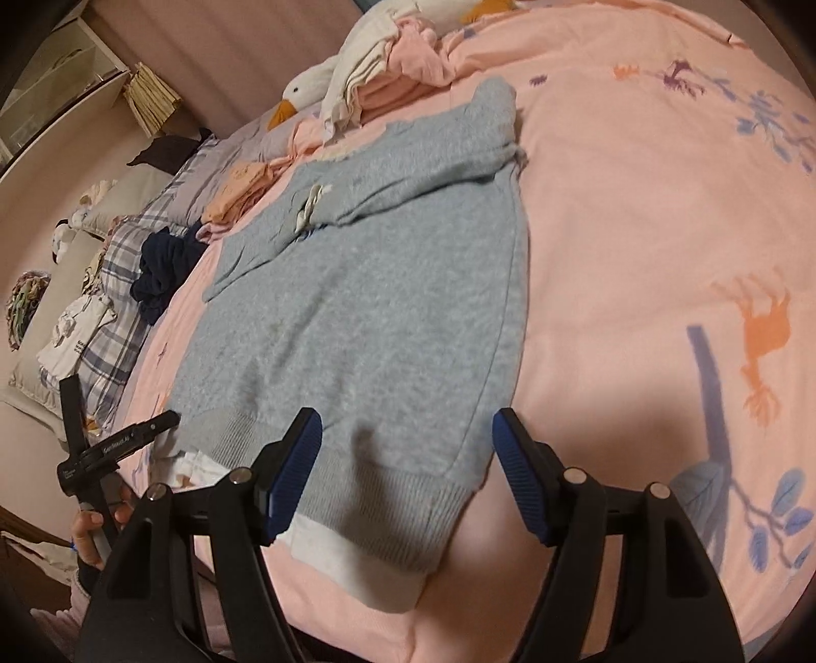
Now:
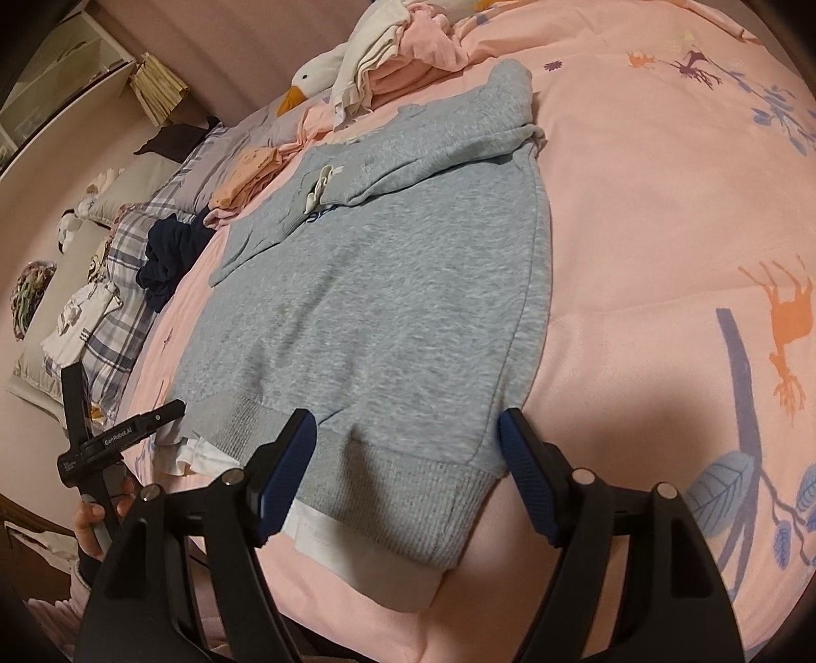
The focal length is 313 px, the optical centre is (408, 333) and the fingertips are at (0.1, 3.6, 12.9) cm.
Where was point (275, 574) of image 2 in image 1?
[274, 578]
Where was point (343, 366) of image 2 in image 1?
[333, 385]
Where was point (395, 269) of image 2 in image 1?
[381, 291]
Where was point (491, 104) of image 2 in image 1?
[475, 124]
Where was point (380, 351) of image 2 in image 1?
[367, 370]
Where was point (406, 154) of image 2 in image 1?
[392, 174]
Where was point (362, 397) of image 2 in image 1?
[351, 413]
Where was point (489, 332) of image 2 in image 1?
[468, 352]
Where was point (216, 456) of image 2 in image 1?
[215, 469]
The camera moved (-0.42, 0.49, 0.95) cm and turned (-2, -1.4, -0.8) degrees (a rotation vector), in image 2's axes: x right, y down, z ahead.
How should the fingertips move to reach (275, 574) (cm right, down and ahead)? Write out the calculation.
Same point in image 1: (274, 578)
Lens distortion: too large to triangulate
Estimated depth ≈ 12.6 cm
Right of the camera ≈ -7.6 cm
Down from the camera ≈ 13.7 cm
Offset = (right, down, depth) - fingertips = (-7.6, 13.7, 12.6) - (0.1, 3.6, 12.9) = (-7.7, 10.1, -0.3) cm
Between the fingers? no
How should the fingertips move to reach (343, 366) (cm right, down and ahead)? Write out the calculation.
Same point in image 1: (333, 385)
Lens distortion: small
Corrected for the turn = (333, 385) rotated by (2, 1.4, 0.8) degrees = (341, 373)
Parallax in y = 373 - 366 = 7 px, too small to triangulate
Estimated depth ≈ 16.6 cm
Right of the camera = (x - centre x) × depth / focal length = (343 - 408) × 16.6 / 313 = -3.4 cm
Down from the camera = (y - centre y) × depth / focal length = (366 - 333) × 16.6 / 313 = 1.8 cm
Offset = (right, down, depth) - fingertips = (-3.4, 1.8, 16.6) - (0.1, 3.6, 12.9) = (-3.5, -1.8, 3.7) cm
Between the fingers? no
